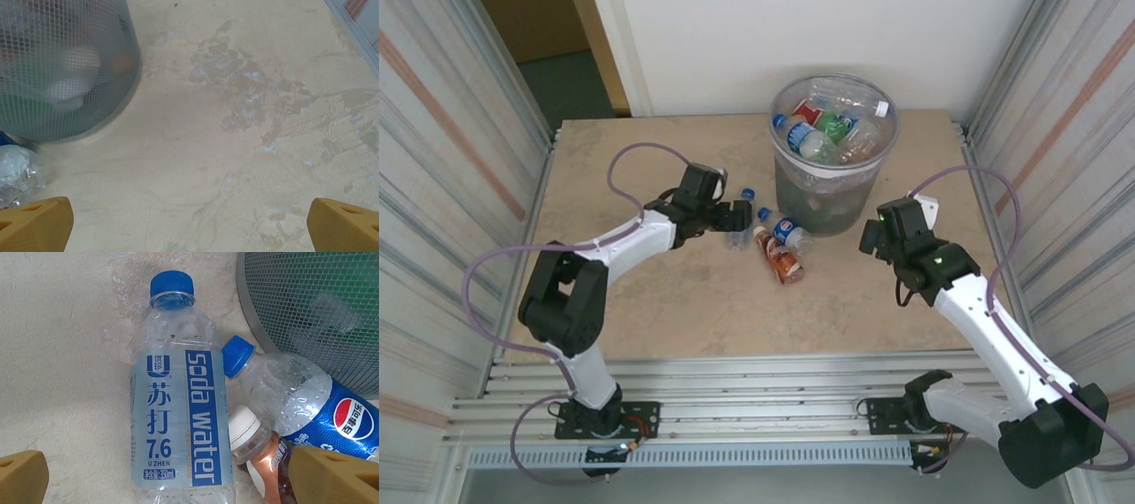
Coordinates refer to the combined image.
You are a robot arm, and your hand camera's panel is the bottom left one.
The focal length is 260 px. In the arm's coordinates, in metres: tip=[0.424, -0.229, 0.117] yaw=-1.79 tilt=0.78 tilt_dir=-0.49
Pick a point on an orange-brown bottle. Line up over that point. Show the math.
Orange-brown bottle: at (262, 463)
Spot straight below the gripper: (144, 453)
Gap right in the picture ≈ 0.080 m
Gap up in the picture ≈ -0.007 m
Picture right, in the arm's axes = (cos(yaw), sin(yaw)) = (cos(-1.79), sin(-1.79)) = (-0.217, -0.976)
Picture up, in the arm's axes = (-sin(yaw), cos(yaw)) = (0.976, -0.217)
Move = gap right × picture right + gap up × picture up = 0.080 × (-0.217, -0.976) + (-0.007) × (0.976, -0.217) = (-0.024, -0.077) m
Target = tip + move = (0.424, -0.229) + (-0.024, -0.077) = (0.400, -0.306) m
Length of the move = √((-0.024)² + (-0.077)²) = 0.081 m
Already lined up (within 0.02 m)? 0.081 ≥ 0.02, so no
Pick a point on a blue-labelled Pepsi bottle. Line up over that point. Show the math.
Blue-labelled Pepsi bottle: at (298, 400)
Spot straight below the gripper: (144, 453)
Gap right in the picture ≈ 0.107 m
Gap up in the picture ≈ 0.034 m
Picture right, in the arm's axes = (cos(yaw), sin(yaw)) = (cos(-1.79), sin(-1.79)) = (-0.217, -0.976)
Picture up, in the arm's axes = (-sin(yaw), cos(yaw)) = (0.976, -0.217)
Move = gap right × picture right + gap up × picture up = 0.107 × (-0.217, -0.976) + 0.034 × (0.976, -0.217) = (0.010, -0.112) m
Target = tip + move = (0.424, -0.229) + (0.010, -0.112) = (0.434, -0.341) m
Length of the move = √(0.010² + (-0.112)²) = 0.112 m
Already lined up (within 0.02 m)? 0.112 ≥ 0.02, so no
